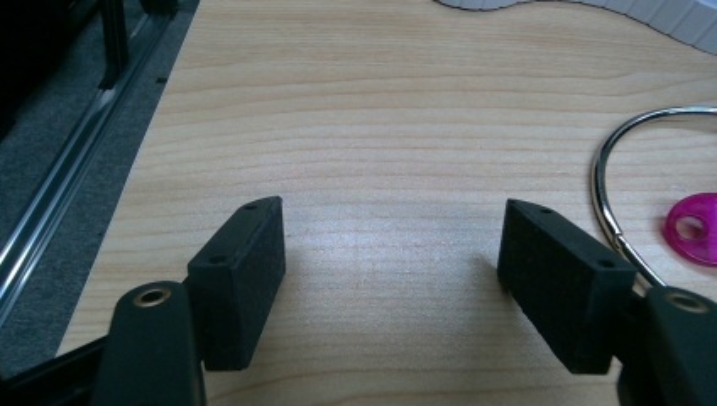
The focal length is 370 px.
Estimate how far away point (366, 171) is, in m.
0.12
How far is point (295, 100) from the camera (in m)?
0.14
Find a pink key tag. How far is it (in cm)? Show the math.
Pixel: (690, 224)
Edges: (689, 197), (689, 259)
Apparent span = 259 − 197 = 62 px
Real span ≈ 1.9 cm
Depth = focal length × real span ÷ apparent span = 370 × 1.9 ÷ 62 = 11.3 cm
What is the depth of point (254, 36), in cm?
15.7
